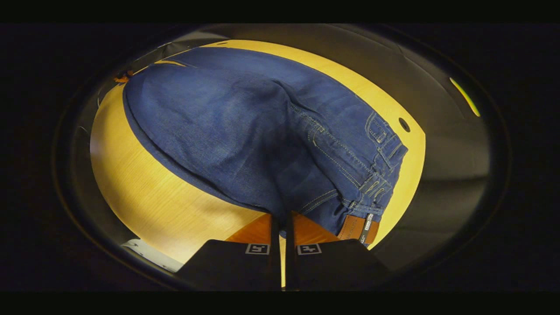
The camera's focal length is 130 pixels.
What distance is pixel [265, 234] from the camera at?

Approx. 9.1 centimeters.

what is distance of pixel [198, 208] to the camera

Approx. 12.0 centimeters.

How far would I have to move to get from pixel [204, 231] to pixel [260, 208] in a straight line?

Approx. 8.2 centimeters.

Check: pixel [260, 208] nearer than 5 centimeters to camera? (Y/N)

N.

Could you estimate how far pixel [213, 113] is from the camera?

Approx. 11.3 centimeters.

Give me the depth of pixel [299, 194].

Approx. 14.1 centimeters.

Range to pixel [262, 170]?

Approx. 13.0 centimeters.

